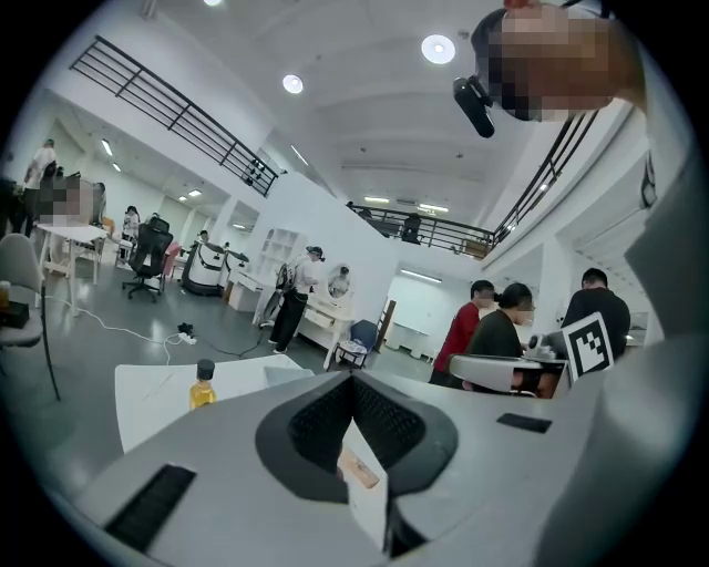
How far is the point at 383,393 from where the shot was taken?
7.5 centimetres

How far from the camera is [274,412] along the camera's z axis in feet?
0.180

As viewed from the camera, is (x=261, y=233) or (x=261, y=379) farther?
(x=261, y=233)

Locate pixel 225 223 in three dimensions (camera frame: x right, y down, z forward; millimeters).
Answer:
(-2557, -1149, 2754)

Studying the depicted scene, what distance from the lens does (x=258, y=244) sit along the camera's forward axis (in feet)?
9.629

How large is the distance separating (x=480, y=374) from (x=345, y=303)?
7.710 feet

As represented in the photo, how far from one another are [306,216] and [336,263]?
1036mm

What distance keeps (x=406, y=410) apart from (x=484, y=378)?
13.8 cm

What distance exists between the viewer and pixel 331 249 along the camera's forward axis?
102.98 inches

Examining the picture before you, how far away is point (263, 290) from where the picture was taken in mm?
2415

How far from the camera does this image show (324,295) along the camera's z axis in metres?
2.529

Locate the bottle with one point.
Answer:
[202,384]

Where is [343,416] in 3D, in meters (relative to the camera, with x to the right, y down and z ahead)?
(-0.006, 0.087, 0.089)

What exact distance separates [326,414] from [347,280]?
96.26 inches

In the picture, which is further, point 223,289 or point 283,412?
point 223,289

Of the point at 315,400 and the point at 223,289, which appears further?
the point at 223,289

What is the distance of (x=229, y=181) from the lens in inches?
102.03

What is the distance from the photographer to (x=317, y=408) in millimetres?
69
